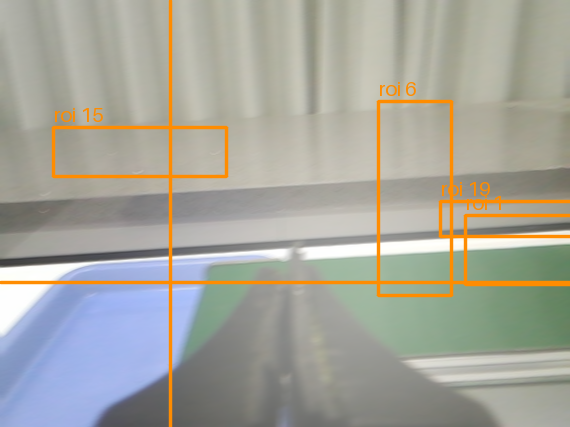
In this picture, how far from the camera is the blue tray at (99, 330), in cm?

46.2

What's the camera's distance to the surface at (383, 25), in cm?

106.1

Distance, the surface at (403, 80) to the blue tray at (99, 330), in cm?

92.2

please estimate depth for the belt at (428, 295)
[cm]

37.0

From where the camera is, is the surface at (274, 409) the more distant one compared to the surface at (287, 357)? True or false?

False

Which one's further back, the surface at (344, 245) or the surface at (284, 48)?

surface at (284, 48)

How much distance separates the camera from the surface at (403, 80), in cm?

111.0

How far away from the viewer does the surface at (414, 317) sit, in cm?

34.0

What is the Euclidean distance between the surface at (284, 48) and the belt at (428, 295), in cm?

84.9

